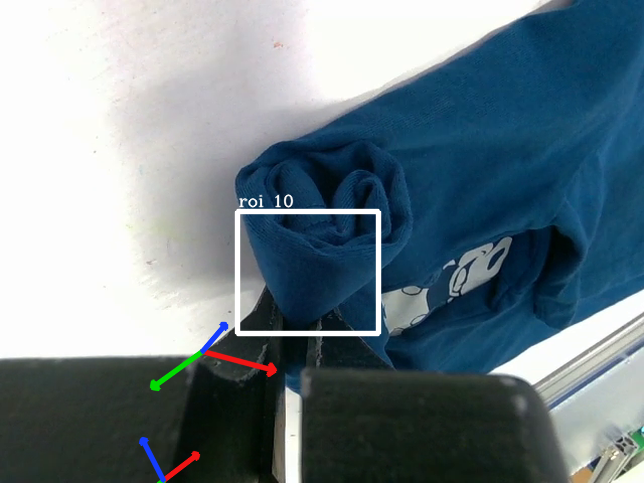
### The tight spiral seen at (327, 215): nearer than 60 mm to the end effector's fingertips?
yes

